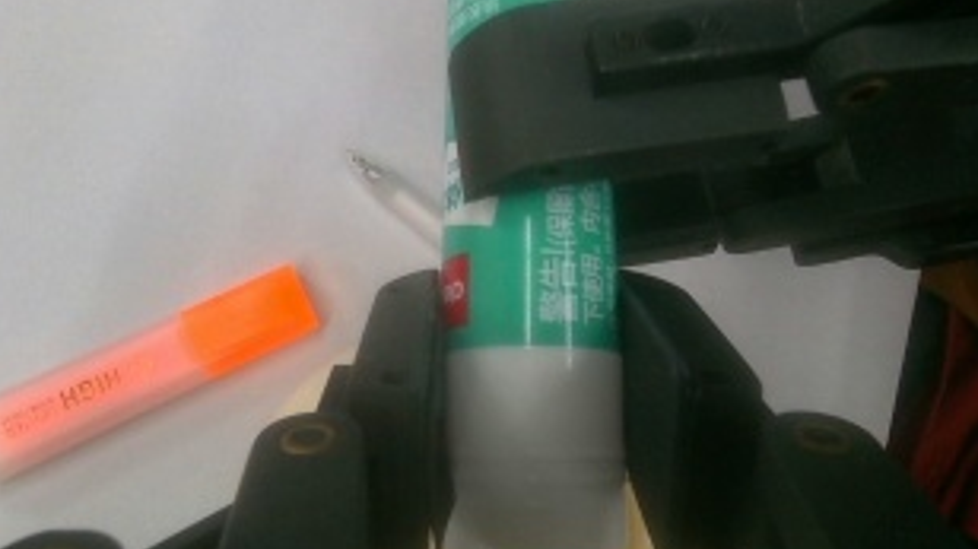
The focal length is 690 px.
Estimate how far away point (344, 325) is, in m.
0.239
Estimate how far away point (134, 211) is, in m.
0.240
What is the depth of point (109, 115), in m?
0.246
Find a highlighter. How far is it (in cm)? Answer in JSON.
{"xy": [128, 372], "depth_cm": 21.6}
